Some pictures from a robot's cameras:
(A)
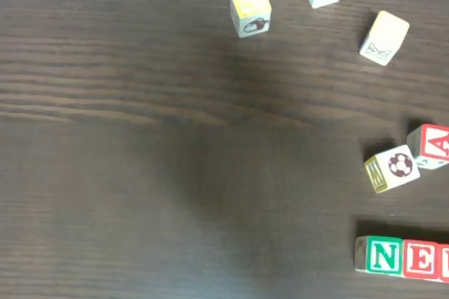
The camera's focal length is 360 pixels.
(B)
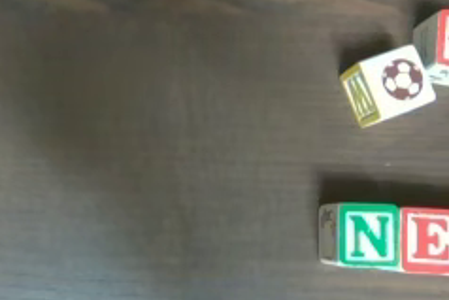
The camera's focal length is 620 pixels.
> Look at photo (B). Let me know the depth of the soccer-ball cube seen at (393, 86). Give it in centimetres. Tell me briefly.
Depth: 29.7 cm.
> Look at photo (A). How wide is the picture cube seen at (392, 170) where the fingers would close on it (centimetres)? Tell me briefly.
Probably around 4.0 cm.
